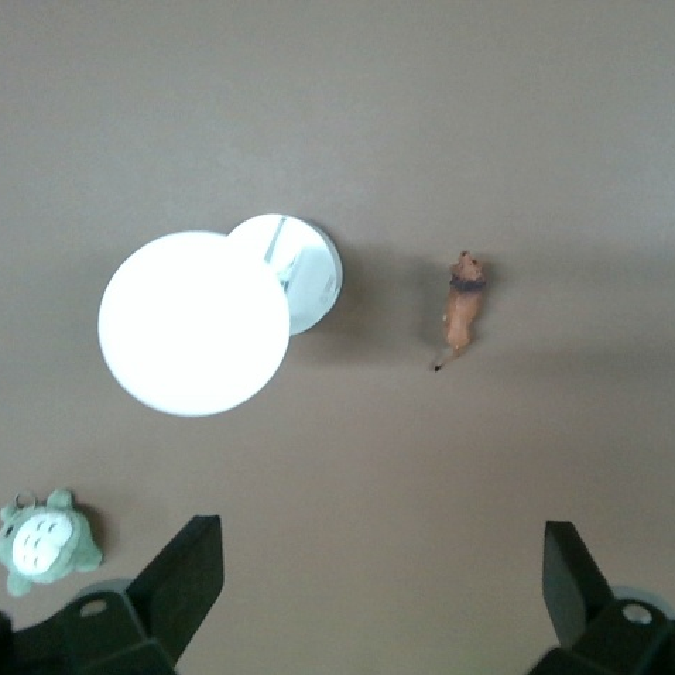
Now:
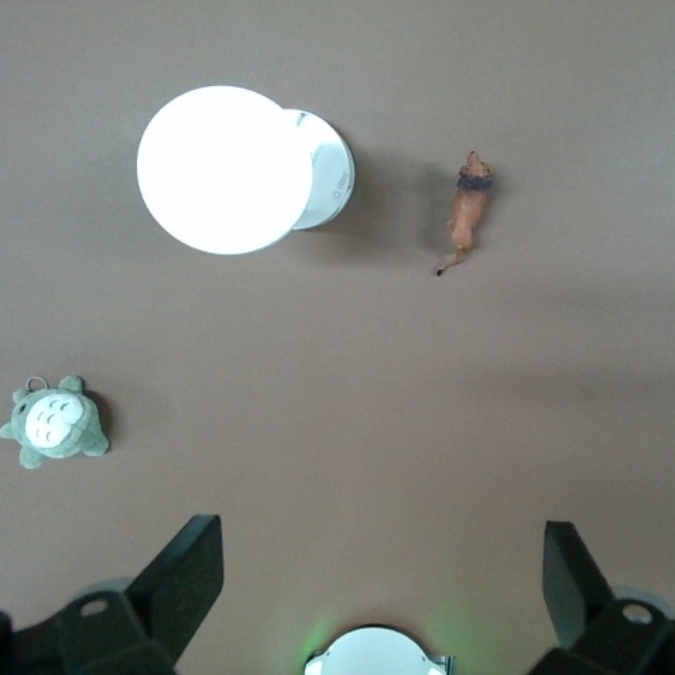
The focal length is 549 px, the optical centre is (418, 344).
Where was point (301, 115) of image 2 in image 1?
[281, 220]
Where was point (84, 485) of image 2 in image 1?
hidden
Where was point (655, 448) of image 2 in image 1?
out of view
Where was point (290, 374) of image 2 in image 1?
[286, 478]
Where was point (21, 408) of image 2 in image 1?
[8, 530]
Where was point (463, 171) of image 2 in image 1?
[456, 272]
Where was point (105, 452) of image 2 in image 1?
[99, 565]
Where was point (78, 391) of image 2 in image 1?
[67, 507]
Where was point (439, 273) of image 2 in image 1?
[437, 368]
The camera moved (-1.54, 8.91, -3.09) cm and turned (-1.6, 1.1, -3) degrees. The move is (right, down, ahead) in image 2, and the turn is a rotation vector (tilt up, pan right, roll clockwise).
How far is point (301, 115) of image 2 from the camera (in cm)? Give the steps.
Match in image 1: (281, 220)
Lens distortion: small
With the camera's turn undone = (281, 220) rotated by (1.6, -1.1, 3) degrees = (276, 196)
Disparity in y = 196 − 115 = 81 px
Pixels from centre = 196 − 344 = -148 px
Depth = (focal length × move down − pixels from centre × move ahead) ÷ disparity = (549 × 8.91 − (-148) × (-3.09)) ÷ 81 = (4891.59 − 457.32) ÷ 81 = 4434.27 ÷ 81 = 54.7 cm
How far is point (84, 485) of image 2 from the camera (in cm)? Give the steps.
Match in image 1: hidden, so can't triangulate
Depth ≈ 68.4 cm
